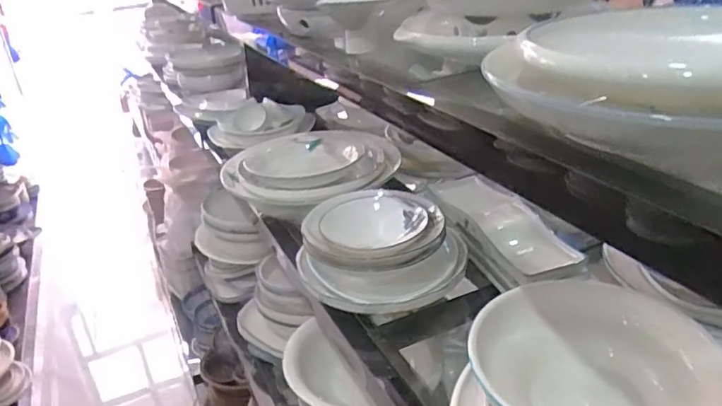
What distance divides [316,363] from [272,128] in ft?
2.30

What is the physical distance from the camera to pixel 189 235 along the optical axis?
73.45 inches

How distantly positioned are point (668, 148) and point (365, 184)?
0.73 metres

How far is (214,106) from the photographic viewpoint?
72.85 inches

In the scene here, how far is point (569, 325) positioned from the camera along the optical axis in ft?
2.23

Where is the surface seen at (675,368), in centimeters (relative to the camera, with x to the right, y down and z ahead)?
(33.6, 17.7, 60.6)

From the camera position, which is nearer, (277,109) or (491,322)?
(491,322)

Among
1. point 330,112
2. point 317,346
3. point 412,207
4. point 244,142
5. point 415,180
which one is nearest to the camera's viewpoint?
point 412,207

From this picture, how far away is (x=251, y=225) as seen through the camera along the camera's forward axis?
1.48m

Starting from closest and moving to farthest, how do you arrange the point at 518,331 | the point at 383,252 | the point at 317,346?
the point at 518,331 → the point at 383,252 → the point at 317,346

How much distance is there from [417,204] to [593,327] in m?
0.38

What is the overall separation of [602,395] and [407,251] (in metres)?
0.32

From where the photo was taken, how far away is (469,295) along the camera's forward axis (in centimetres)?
92.8

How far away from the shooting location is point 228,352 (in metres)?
2.02

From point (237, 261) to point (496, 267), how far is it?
84.3cm

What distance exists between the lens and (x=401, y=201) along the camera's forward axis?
3.239ft

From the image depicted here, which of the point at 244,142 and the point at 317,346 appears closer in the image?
the point at 317,346

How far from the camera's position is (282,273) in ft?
4.36

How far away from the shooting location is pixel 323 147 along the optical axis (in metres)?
1.33

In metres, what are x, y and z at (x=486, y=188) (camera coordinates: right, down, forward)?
(0.250, -0.029, 1.131)

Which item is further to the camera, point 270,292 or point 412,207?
point 270,292

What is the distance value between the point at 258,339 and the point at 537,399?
76.7cm

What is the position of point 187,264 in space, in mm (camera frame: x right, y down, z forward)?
(-711, 253, 2328)
